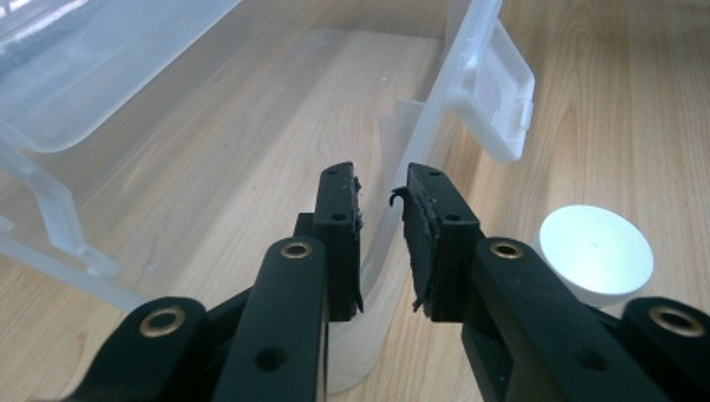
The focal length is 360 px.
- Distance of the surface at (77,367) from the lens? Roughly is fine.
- 19 cm.
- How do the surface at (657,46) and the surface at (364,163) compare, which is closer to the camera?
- The surface at (364,163).
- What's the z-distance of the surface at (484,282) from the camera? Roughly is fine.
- 7 cm.
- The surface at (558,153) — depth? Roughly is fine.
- 24 cm.
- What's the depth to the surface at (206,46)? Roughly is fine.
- 37 cm.
